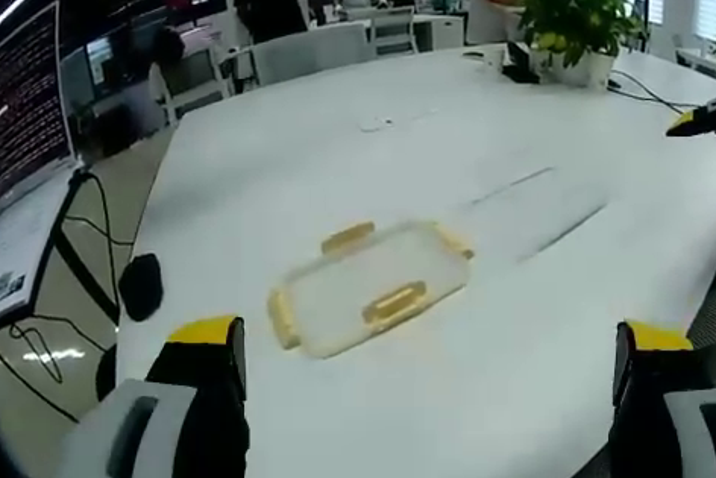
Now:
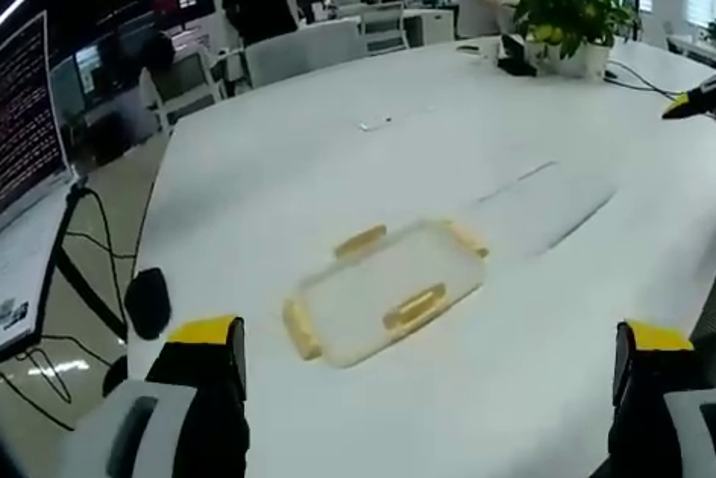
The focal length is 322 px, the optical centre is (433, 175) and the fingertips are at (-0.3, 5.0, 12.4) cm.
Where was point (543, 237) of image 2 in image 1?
[532, 242]
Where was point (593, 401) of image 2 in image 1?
[594, 410]
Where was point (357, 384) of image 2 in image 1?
[338, 377]
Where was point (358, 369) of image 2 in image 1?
[337, 361]
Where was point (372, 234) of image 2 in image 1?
[358, 231]
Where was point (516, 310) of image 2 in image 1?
[498, 312]
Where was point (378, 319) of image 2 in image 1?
[358, 313]
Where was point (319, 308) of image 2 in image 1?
[302, 301]
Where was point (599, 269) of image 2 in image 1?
[589, 277]
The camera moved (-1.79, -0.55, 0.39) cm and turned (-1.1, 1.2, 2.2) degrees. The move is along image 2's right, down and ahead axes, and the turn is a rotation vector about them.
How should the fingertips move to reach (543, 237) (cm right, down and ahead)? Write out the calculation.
Match in image 1: (532, 242)
Lens distortion: too large to triangulate
Depth by eye ≈ 33.4 cm
Right of the camera ≈ 12.1 cm
Down from the camera ≈ 6.8 cm
Offset = (right, down, depth) - fingertips = (12.1, 6.8, 33.4) - (-0.3, 5.0, 12.4) = (12.4, 1.8, 21.0) cm
Between the fingers? no
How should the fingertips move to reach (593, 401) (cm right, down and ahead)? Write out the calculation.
Match in image 1: (594, 410)
Lens distortion: too large to triangulate
Depth by eye ≈ 17.8 cm
Right of the camera ≈ 12.3 cm
Down from the camera ≈ 17.3 cm
Offset = (right, down, depth) - fingertips = (12.3, 17.3, 17.8) - (-0.3, 5.0, 12.4) = (12.6, 12.3, 5.4) cm
Between the fingers? no
